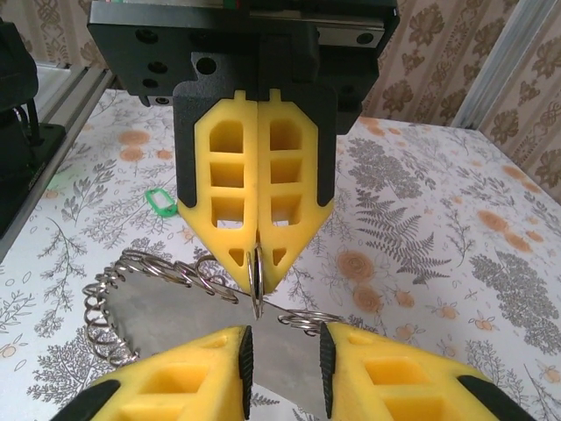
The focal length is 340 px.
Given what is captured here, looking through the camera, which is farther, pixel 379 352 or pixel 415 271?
pixel 415 271

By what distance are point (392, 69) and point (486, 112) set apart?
238mm

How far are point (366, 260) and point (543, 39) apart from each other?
1.905 feet

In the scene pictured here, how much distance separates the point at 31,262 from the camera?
0.952 ft

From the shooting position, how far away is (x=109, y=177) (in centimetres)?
38.9

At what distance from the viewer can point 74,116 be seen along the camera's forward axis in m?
0.47

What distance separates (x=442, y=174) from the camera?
531 millimetres

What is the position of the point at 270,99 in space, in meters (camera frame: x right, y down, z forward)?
(-0.004, -0.035, 0.108)

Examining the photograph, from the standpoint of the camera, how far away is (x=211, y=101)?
0.348 ft

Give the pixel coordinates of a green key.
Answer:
[160, 200]

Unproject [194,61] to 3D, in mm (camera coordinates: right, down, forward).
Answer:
(-29, -48, 110)

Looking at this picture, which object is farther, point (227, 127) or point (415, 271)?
point (415, 271)

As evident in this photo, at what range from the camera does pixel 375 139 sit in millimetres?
581

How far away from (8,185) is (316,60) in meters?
0.36

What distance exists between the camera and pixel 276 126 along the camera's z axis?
0.11 metres

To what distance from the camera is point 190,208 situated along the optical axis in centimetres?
10.9

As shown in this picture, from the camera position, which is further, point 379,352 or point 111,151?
point 111,151

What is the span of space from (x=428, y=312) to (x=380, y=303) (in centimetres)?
4.7
